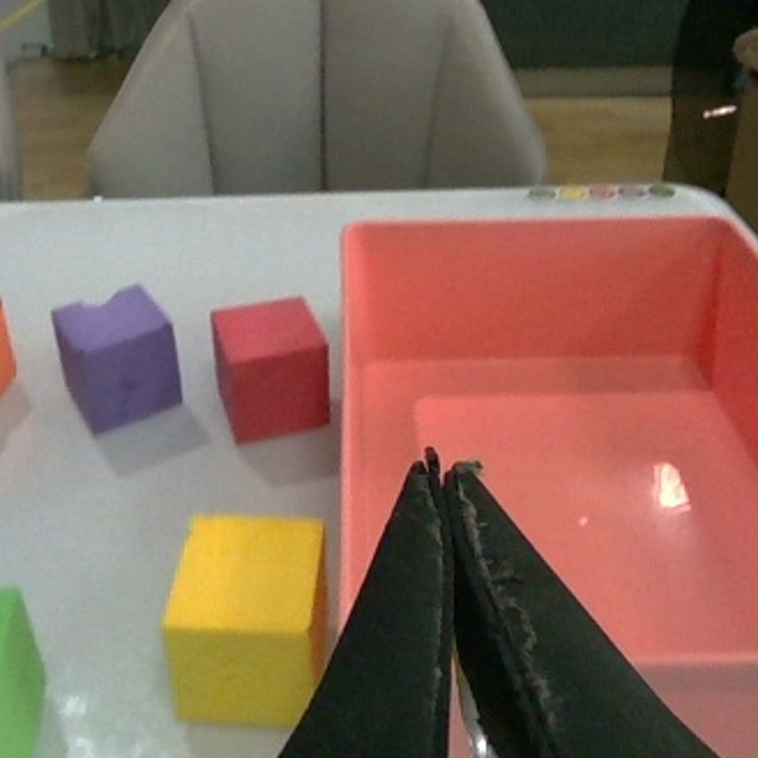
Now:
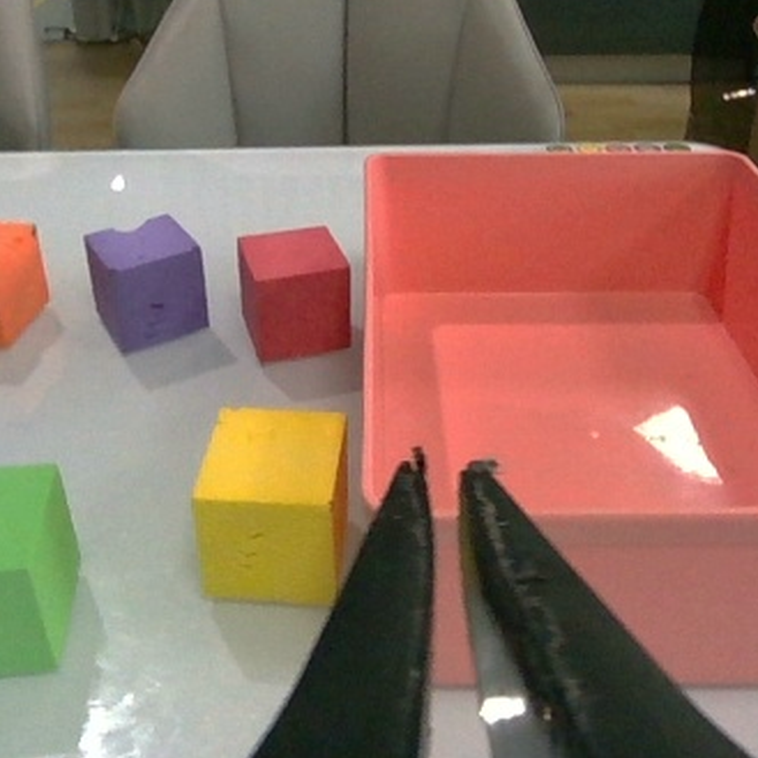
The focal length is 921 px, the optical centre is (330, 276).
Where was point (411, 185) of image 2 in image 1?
[389, 255]
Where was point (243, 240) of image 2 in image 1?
[216, 315]
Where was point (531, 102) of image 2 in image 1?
[511, 140]
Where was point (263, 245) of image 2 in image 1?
[238, 321]
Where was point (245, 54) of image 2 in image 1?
[220, 94]
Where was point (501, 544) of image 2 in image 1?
on the gripper
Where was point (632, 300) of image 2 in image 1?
[619, 366]
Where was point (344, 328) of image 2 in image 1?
[322, 402]
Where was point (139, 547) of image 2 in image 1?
[108, 662]
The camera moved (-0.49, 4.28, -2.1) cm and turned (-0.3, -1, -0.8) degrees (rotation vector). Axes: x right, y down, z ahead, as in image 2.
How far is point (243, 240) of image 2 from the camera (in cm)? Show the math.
Same point in image 1: (216, 315)
Lens distortion: small
Corrected for the turn = (216, 315) rotated by (0.3, 1, 0.8) degrees = (232, 309)
Parallax in y = 309 - 240 = 69 px
Pixels from centre = 309 - 276 = 33 px
Depth = (focal length * move down - pixels from centre * move ahead) / parallax = (921 * 4.28 - 33 * (-2.1)) / 69 = (3941.88 - (-69.3)) / 69 = 4011.18 / 69 = 58.1 cm
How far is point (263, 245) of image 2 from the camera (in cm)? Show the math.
Same point in image 1: (238, 321)
Lens distortion: small
Corrected for the turn = (238, 321) rotated by (0.3, 1, 0.8) degrees = (254, 315)
Parallax in y = 315 - 245 = 70 px
Pixels from centre = 315 - 276 = 39 px
Depth = (focal length * move down - pixels from centre * move ahead) / parallax = (921 * 4.28 - 39 * (-2.1)) / 70 = (3941.88 - (-81.9)) / 70 = 4023.78 / 70 = 57.5 cm
